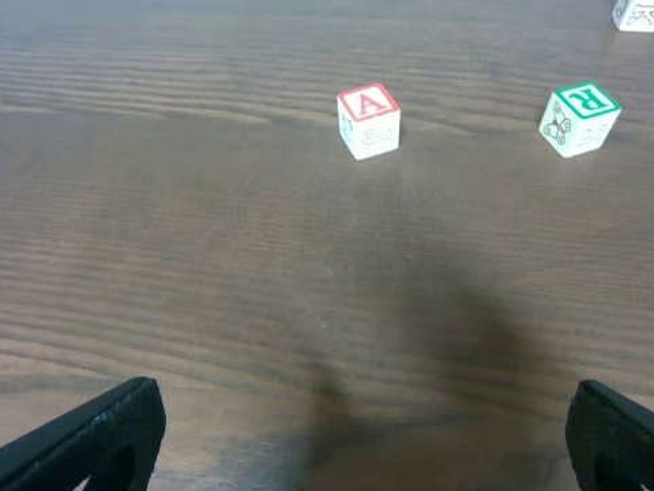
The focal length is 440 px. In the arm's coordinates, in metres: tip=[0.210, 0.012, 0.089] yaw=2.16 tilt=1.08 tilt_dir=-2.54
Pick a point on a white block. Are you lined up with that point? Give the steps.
White block: pixel (641, 19)
Spot straight below the gripper: (361, 476)
Offset right in the picture ≈ 0.220 m
Offset up in the picture ≈ 0.324 m
Picture right, in the arm's axes = (cos(yaw), sin(yaw)) = (cos(2.16), sin(2.16)) = (-0.556, 0.831)
Picture up, in the arm's axes = (-sin(yaw), cos(yaw)) = (-0.831, -0.556)
Move = offset right · picture right + offset up · picture up = 0.220 · (-0.556, 0.831) + 0.324 · (-0.831, -0.556) = (-0.392, 0.003) m
Goal = tip + move = (0.210, 0.012) + (-0.392, 0.003) = (-0.182, 0.015) m
Distance to move = √((-0.392)² + 0.003²) = 0.392 m
Lined up (within 0.02 m)? 0.392 ≥ 0.02, so no
